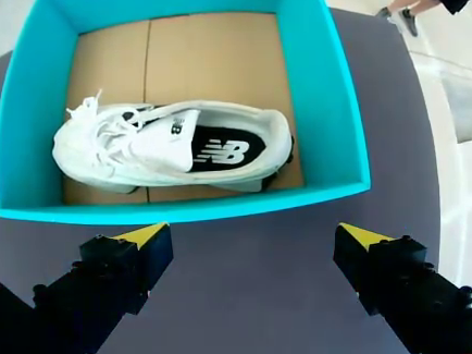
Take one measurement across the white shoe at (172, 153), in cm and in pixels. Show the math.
Actual span ~ 7.2 cm
Edge pixels: (171, 186), (174, 104)
Span in pixels = sqrt((174 - 171)**2 + (186 - 104)**2) = 82 px
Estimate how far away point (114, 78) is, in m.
0.285
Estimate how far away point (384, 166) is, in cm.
33.8
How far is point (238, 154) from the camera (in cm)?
25.4
